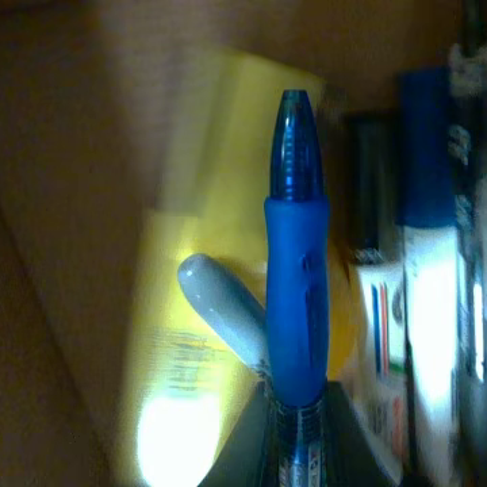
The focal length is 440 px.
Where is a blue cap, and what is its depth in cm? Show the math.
Pixel: (428, 210)
Edge pixels: (426, 69), (426, 226)
Size in the image = 226 - 69 = 157 px
Physical size ~ 3.8 cm
Distance = focal length * physical size / size in the image = 440 * 3.8 / 157 = 10.6 cm
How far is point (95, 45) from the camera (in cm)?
10.7
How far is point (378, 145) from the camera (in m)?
0.106
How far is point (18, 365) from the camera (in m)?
0.118
